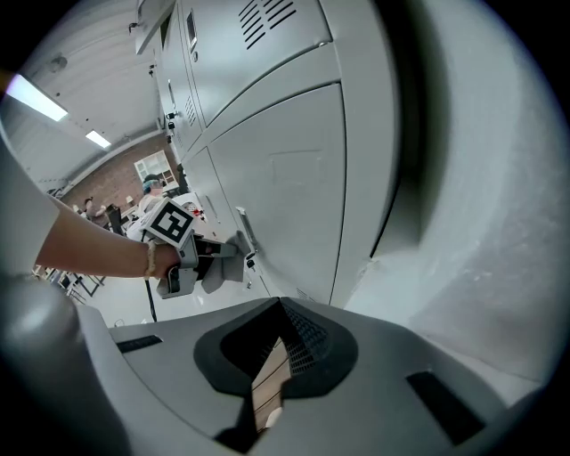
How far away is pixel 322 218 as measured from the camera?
0.437 ft

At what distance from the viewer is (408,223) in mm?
133

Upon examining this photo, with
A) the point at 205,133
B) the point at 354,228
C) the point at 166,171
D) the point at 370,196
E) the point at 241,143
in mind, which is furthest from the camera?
the point at 166,171

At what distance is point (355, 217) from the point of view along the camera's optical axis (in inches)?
4.18

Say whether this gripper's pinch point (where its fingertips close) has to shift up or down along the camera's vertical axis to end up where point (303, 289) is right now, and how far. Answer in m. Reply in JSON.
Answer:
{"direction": "down", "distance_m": 0.071}

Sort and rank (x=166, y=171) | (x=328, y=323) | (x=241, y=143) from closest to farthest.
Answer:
(x=328, y=323) → (x=241, y=143) → (x=166, y=171)

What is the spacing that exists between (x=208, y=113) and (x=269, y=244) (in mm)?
271

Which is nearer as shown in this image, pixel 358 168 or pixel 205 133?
pixel 358 168

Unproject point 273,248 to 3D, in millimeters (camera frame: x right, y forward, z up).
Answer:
(-21, 265, -37)

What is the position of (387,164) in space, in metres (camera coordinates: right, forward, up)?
(0.066, 0.068, 0.042)

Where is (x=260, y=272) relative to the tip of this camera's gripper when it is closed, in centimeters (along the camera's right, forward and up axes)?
(-7.9, 36.7, -10.3)

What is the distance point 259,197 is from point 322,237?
112 millimetres

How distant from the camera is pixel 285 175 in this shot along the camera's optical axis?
137 mm

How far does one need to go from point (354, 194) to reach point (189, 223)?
9.02 inches

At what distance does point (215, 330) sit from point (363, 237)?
12.9 centimetres

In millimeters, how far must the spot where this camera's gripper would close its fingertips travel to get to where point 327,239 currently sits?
79

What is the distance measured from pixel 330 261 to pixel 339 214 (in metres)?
0.07

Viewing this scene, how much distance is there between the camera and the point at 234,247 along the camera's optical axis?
29.6 centimetres

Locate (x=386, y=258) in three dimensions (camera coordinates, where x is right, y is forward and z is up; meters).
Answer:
(0.098, 0.108, -0.027)

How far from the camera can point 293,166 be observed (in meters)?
0.12

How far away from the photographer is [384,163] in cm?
7.0

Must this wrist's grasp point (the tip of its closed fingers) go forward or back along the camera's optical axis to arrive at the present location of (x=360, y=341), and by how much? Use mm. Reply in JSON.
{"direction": "back", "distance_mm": 58}

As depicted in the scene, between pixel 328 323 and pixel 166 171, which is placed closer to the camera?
pixel 328 323

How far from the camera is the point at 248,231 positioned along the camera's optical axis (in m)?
0.32

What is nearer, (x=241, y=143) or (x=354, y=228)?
(x=354, y=228)

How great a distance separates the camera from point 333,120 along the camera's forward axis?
0.07m

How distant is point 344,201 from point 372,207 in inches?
0.95
